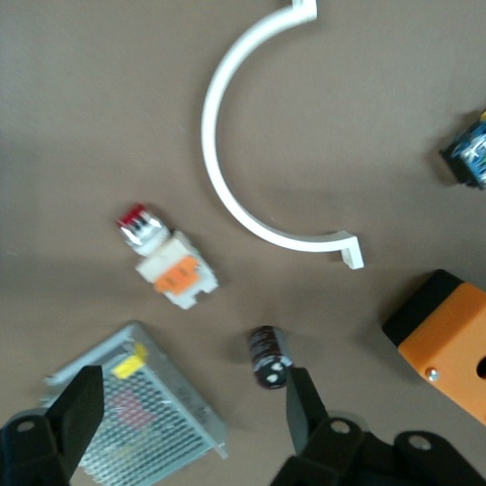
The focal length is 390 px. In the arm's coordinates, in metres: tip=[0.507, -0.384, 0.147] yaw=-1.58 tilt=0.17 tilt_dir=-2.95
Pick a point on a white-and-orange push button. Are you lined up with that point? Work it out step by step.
White-and-orange push button: pixel (165, 258)
Going straight down, the gripper lands at: (198, 289)
Gap right in the image ≈ -0.022 m
Gap up in the image ≈ 0.026 m
Image right, in the arm's axes = (cos(yaw), sin(yaw)) = (cos(-1.58), sin(-1.58)) = (-0.009, -1.000)
Image up, in the arm's axes = (-sin(yaw), cos(yaw)) = (1.000, -0.009)
Move = gap right × image right + gap up × image up = -0.022 × (-0.009, -1.000) + 0.026 × (1.000, -0.009) = (0.026, 0.022) m
Target = tip + move = (0.507, -0.384) + (0.026, 0.022) = (0.533, -0.362) m
Length of the move = √(0.026² + 0.022²) = 0.034 m
Lined up (within 0.02 m)? 0.034 ≥ 0.02, so no
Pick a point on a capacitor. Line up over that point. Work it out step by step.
Capacitor: pixel (268, 357)
Going straight down, the gripper lands at: (198, 289)
Gap right in the image ≈ 0.049 m
Gap up in the image ≈ -0.047 m
Image right, in the arm's axes = (cos(yaw), sin(yaw)) = (cos(-1.58), sin(-1.58)) = (-0.009, -1.000)
Image up, in the arm's axes = (-sin(yaw), cos(yaw)) = (1.000, -0.009)
Move = gap right × image right + gap up × image up = 0.049 × (-0.009, -1.000) + (-0.047) × (1.000, -0.009) = (-0.047, -0.049) m
Target = tip + move = (0.507, -0.384) + (-0.047, -0.049) = (0.460, -0.433) m
Length of the move = √((-0.047)² + (-0.049)²) = 0.068 m
Lined up already (within 0.02 m)? 0.068 ≥ 0.02, so no
